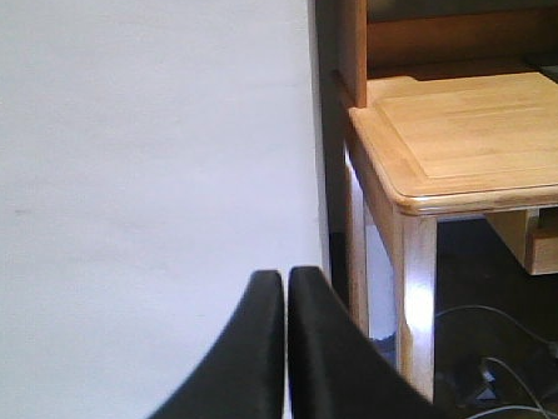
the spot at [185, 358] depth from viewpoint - 1065 mm
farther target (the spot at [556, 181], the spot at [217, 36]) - the spot at [217, 36]
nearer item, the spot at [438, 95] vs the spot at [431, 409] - the spot at [431, 409]
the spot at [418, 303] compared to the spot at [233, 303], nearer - the spot at [418, 303]
